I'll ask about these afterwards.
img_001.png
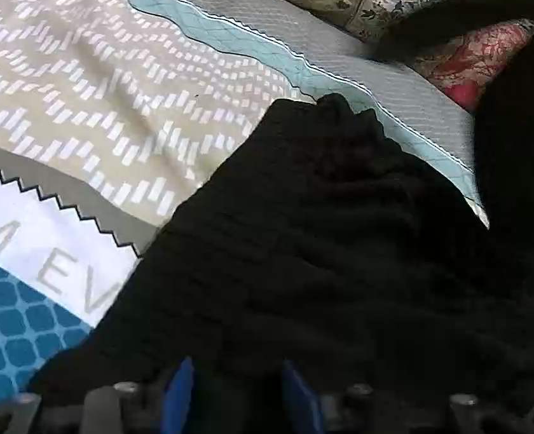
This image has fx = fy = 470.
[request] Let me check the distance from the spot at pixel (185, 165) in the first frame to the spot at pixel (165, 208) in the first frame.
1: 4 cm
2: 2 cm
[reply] 1
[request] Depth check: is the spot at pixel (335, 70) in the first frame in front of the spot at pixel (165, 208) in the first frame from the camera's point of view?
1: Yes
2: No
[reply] 2
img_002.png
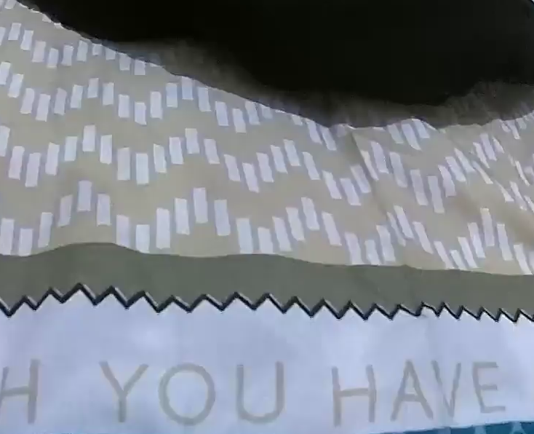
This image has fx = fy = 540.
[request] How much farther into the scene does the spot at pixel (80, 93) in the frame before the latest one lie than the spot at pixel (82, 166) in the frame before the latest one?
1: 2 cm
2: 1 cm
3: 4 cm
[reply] 3
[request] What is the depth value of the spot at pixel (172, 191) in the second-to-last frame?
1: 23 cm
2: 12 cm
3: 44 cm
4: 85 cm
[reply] 1
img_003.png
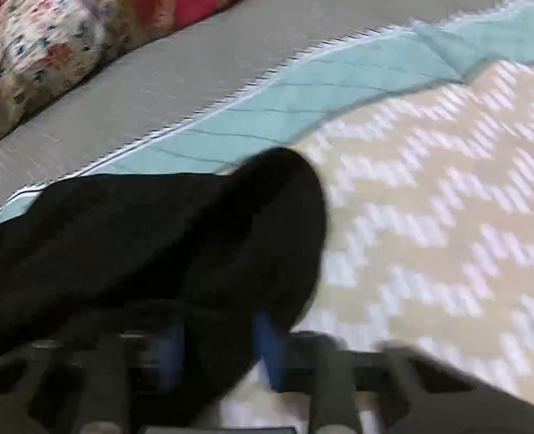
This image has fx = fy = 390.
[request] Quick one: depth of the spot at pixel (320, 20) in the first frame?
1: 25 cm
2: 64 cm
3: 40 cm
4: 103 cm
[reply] 2
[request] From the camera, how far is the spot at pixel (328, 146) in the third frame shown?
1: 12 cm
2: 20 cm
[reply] 2
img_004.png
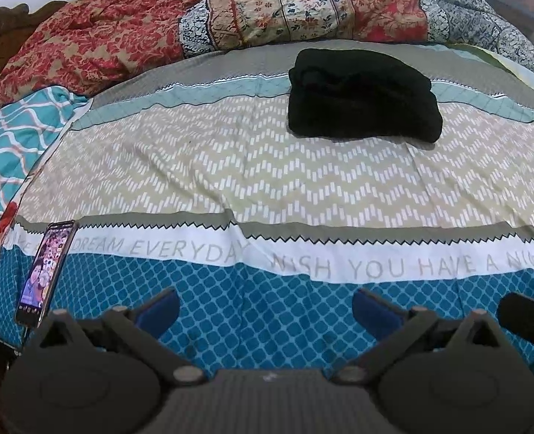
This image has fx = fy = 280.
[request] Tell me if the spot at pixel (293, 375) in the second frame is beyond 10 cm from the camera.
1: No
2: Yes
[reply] 2
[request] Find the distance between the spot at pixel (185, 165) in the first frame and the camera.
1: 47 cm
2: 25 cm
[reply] 2
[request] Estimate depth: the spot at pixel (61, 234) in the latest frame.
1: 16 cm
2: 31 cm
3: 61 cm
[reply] 2
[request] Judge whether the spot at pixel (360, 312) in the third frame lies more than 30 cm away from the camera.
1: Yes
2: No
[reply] 2
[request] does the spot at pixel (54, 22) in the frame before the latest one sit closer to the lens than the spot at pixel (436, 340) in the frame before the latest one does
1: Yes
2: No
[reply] 2
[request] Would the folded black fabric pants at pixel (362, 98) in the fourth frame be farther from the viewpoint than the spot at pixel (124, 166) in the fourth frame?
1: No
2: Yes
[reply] 1
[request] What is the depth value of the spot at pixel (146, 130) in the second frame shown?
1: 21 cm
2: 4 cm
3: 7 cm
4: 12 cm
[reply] 1
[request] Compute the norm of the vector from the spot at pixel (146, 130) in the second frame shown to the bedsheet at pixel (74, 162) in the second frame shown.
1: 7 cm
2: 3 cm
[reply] 2
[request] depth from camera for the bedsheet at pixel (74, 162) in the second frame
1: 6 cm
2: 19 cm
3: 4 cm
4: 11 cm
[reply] 2
